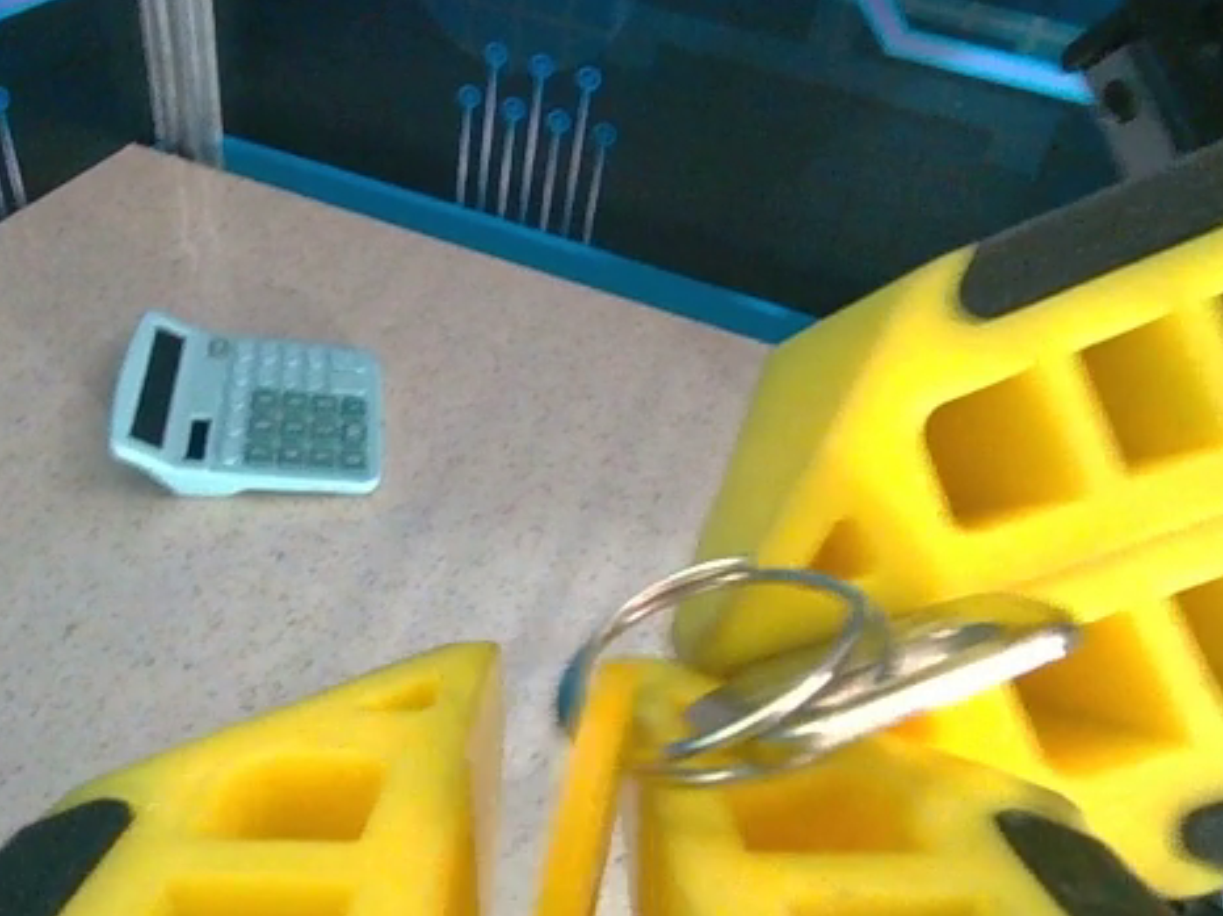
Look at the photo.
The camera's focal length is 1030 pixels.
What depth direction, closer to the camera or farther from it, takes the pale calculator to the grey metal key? Closer
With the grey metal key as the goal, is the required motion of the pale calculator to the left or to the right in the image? Right
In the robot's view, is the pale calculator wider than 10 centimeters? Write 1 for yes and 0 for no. 1
